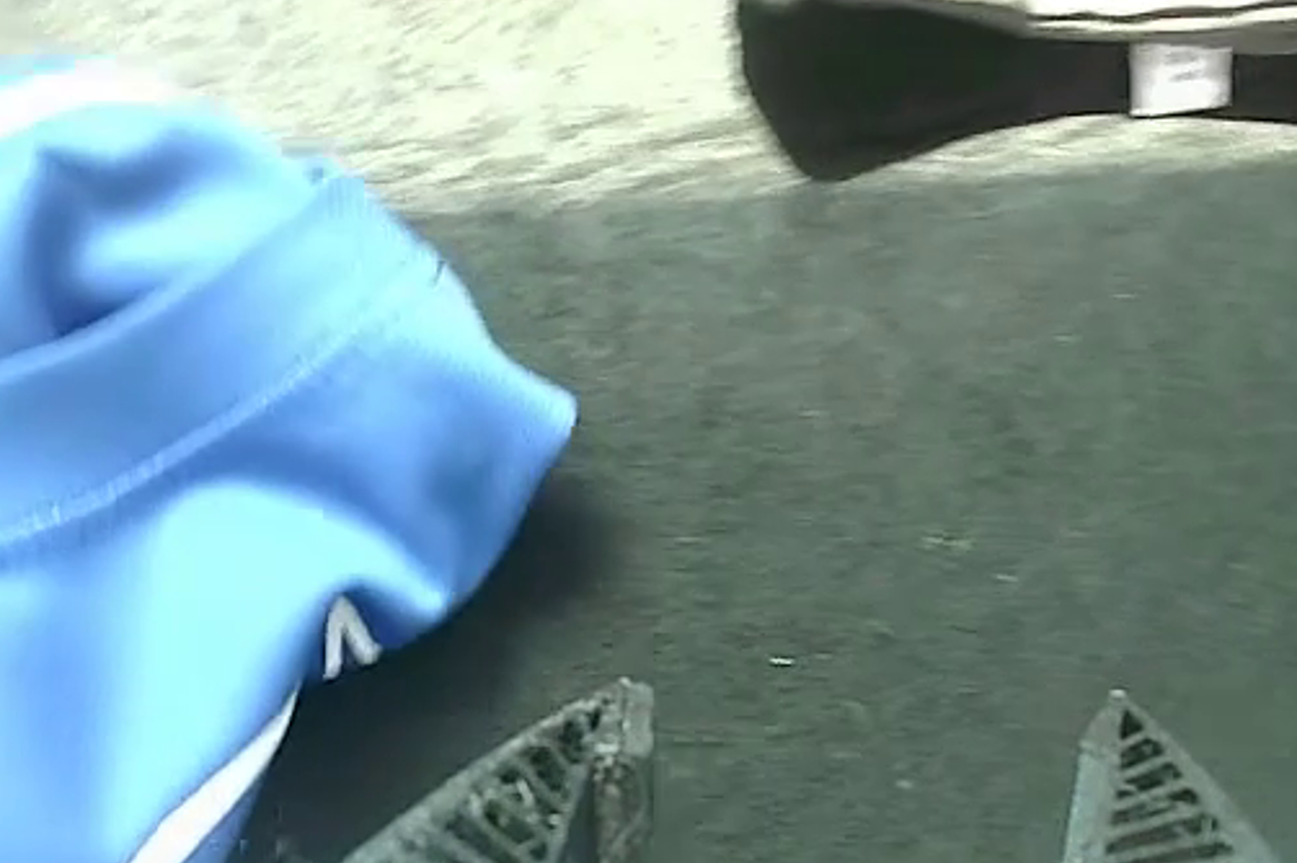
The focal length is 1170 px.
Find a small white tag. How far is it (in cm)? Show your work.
Pixel: (1174, 78)
Edges: (1132, 80), (1231, 80)
Span in the image = 1231 - 1132 = 99 px
Actual span ≈ 2.0 cm
Depth = focal length * actual span / span in the image = 1170 * 2.0 / 99 = 23.6 cm
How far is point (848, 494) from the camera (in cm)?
23.1
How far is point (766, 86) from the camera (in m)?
0.234
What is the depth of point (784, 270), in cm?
23.2
